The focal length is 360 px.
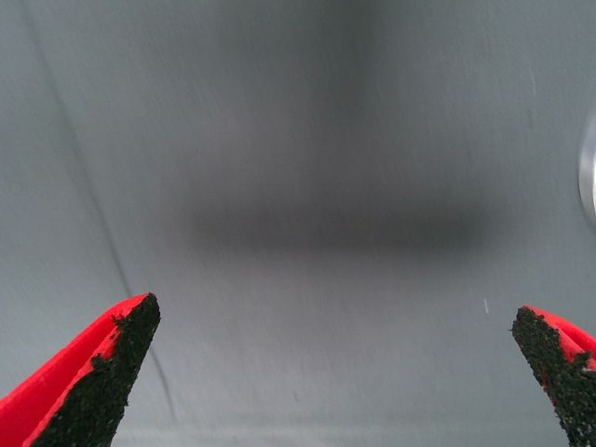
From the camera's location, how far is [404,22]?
0.10m

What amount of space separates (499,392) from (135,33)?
0.756ft

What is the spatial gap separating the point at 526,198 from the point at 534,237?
20 millimetres

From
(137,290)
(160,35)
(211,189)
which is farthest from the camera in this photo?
(137,290)

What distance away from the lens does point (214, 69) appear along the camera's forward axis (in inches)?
4.08

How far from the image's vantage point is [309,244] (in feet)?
0.46

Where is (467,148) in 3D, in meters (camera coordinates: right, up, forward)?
(0.053, 0.026, 0.118)

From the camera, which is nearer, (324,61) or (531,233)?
(324,61)

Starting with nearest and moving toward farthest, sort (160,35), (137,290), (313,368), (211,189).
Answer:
(160,35) → (211,189) → (137,290) → (313,368)

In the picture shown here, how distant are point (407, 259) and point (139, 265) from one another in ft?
0.35

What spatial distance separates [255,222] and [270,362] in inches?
3.20

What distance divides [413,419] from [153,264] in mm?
170

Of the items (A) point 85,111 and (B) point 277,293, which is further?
(B) point 277,293

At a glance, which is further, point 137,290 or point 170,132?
point 137,290

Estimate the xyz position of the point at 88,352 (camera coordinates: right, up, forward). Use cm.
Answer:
(-4.3, -2.5, 7.1)

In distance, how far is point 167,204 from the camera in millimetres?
128

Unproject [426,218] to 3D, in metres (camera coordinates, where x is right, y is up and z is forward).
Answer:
(0.045, 0.003, 0.133)

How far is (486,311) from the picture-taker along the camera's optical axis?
0.16 m

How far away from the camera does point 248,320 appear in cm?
16.1

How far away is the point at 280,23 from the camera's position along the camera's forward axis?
97 mm

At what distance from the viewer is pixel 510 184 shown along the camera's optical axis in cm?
12.6

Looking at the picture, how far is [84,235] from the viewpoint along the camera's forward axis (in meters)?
0.14

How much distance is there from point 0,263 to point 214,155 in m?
0.10
